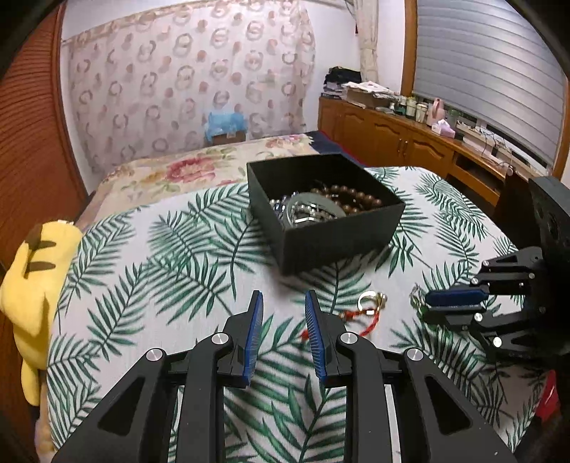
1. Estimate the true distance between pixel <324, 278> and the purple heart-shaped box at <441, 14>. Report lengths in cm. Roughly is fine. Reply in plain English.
I'd need a view that shows the purple heart-shaped box, and this one doesn't.
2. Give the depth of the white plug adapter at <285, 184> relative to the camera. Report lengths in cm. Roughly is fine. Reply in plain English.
No white plug adapter in view, so I can't say.
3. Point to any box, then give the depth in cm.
<342, 232>, 18 centimetres
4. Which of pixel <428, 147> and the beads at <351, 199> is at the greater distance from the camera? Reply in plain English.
Looking at pixel <428, 147> and the beads at <351, 199>, the one further back is pixel <428, 147>.
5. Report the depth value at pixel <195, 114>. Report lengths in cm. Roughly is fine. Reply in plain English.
The scene depth at pixel <195, 114> is 159 centimetres.
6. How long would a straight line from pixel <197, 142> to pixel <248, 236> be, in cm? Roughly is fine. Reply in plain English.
Straight-line distance, pixel <197, 142> to pixel <248, 236>: 194 centimetres.
